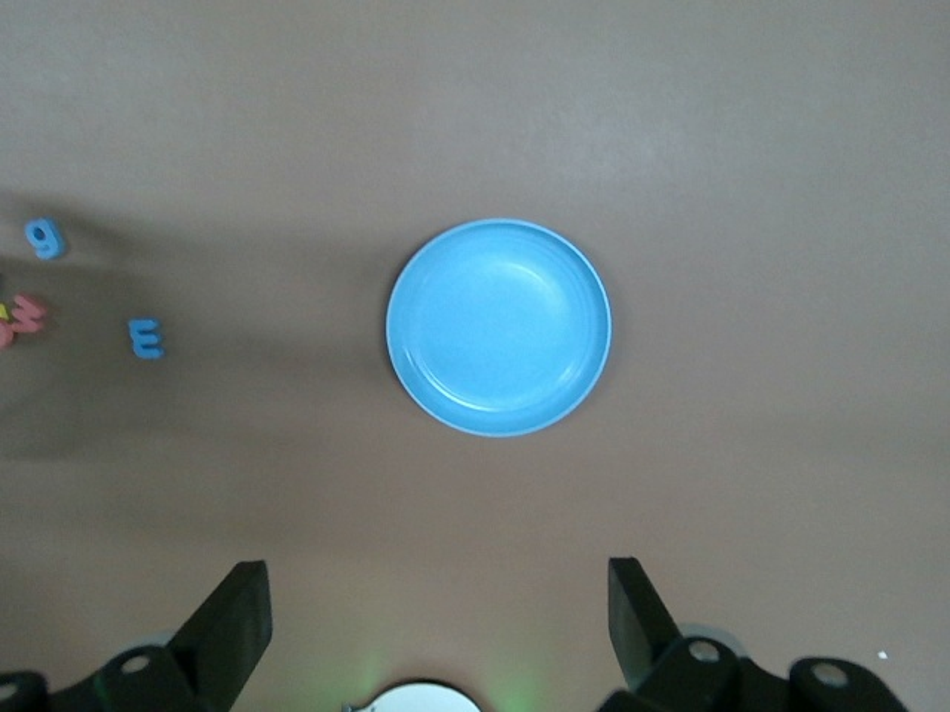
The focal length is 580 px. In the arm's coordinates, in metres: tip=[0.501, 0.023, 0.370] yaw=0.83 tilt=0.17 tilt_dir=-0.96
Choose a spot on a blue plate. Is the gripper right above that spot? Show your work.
Blue plate: at (499, 307)
Spot straight below the gripper: (476, 312)
Offset right in the image ≈ 0.020 m
Offset up in the image ≈ 0.005 m
Image right, in the arm's axes = (cos(yaw), sin(yaw)) = (cos(0.83), sin(0.83)) = (0.675, 0.738)
Image up, in the arm's axes = (-sin(yaw), cos(yaw)) = (-0.738, 0.675)
Move = offset right * image right + offset up * image up = 0.020 * (0.675, 0.738) + 0.005 * (-0.738, 0.675) = (0.010, 0.018) m
Goal = tip + move = (0.501, 0.023) + (0.010, 0.018) = (0.511, 0.041) m
Distance to move = sqrt(0.010^2 + 0.018^2) = 0.021 m
Lined up (within 0.02 m)? 0.021 >= 0.02, so no
